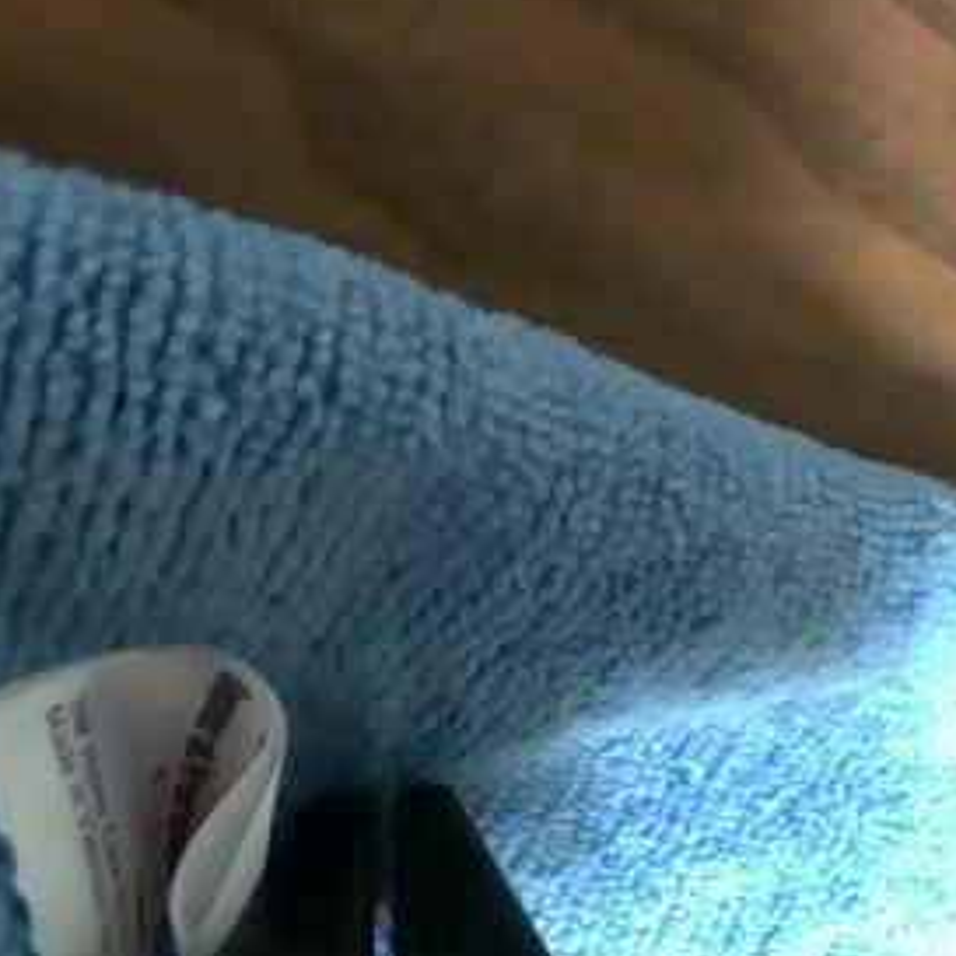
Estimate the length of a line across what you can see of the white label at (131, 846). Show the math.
Actual size: about 1.7 cm
Endpoints: (16, 877), (273, 810)
Apparent size = sqrt((273 - 16)^2 + (877 - 810)^2) = 266 px
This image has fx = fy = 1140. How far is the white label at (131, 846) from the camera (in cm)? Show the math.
Depth = focal length * actual size / apparent size = 1140 * 1.7 / 266 = 7.3 cm
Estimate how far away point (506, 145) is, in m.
0.090
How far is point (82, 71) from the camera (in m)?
0.075
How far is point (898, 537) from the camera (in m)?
0.103
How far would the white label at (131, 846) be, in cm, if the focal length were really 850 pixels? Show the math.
Depth = focal length * actual size / apparent size = 850 * 1.7 / 266 = 5.4 cm
